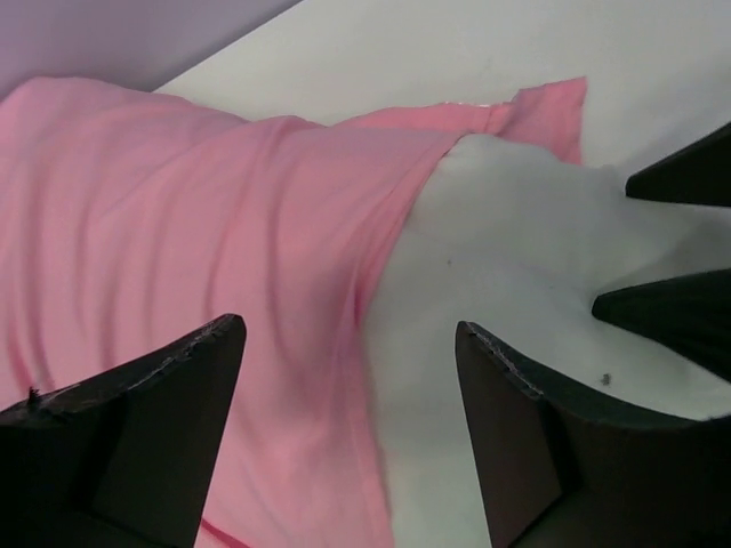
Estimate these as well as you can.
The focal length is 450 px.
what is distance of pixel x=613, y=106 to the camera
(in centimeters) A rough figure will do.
40
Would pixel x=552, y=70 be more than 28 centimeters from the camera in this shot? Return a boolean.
True
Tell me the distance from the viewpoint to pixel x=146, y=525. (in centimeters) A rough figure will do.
9
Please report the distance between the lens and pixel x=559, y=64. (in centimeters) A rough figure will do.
40
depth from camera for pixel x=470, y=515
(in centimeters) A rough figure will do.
21
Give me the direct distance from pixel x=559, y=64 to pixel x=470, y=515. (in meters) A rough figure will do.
0.39
